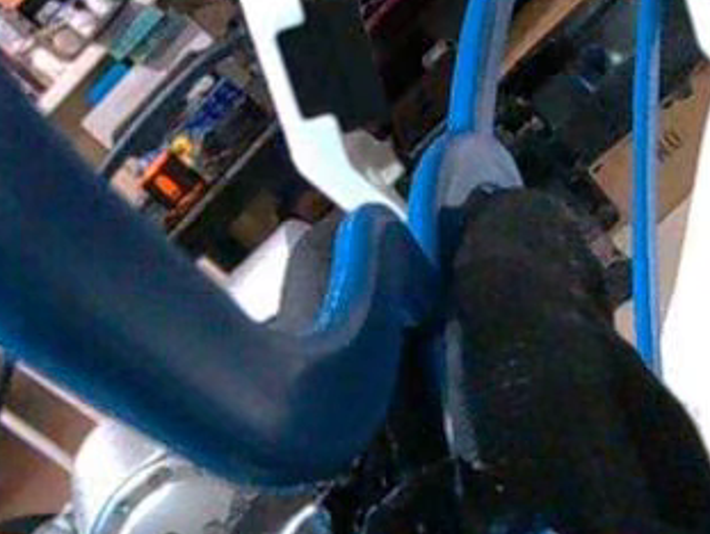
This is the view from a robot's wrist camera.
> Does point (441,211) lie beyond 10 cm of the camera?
no
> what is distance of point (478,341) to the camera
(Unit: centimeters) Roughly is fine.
7 cm
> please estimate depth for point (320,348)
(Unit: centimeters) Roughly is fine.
6 cm
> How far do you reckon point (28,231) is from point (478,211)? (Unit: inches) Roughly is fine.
2 in
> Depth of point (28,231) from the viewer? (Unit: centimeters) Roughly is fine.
5 cm
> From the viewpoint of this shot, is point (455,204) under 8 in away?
yes
